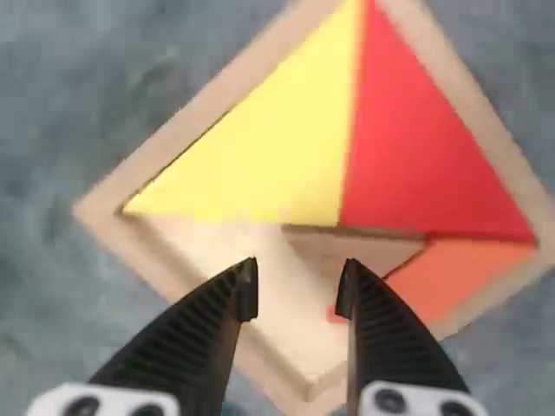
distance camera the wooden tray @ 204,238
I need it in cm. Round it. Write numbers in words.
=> fourteen centimetres
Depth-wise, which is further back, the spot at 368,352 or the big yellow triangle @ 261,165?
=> the big yellow triangle @ 261,165
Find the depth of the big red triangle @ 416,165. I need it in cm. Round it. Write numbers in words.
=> thirteen centimetres
